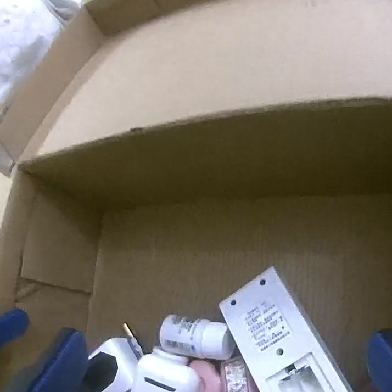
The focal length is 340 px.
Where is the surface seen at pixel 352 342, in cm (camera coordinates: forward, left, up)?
(17.4, -9.4, -8.7)

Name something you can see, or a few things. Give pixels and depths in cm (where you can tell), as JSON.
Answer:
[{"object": "open cardboard box", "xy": [233, 152], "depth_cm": 18.2}, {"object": "white charger cube", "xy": [124, 368]}, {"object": "white pill bottle", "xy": [197, 336], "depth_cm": 20.1}, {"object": "white remote", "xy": [296, 368], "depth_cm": 16.1}]

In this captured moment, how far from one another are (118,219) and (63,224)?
0.177 feet

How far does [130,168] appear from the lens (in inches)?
8.53

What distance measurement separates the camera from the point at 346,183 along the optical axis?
0.642 ft

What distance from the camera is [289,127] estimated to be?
5.88 inches

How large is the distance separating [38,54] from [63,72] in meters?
0.244

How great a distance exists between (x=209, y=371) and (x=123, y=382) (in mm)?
66

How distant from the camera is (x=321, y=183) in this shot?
7.94 inches

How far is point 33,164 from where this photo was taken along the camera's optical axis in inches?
8.85

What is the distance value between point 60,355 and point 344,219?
0.186 m

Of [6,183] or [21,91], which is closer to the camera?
[21,91]

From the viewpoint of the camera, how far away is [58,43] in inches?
10.88

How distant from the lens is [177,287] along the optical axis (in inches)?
9.78

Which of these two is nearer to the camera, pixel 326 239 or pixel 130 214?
pixel 326 239

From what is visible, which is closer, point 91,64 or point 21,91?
point 21,91

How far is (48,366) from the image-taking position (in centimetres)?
8.1

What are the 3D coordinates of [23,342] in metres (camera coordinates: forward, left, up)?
(0.216, 0.135, -0.106)
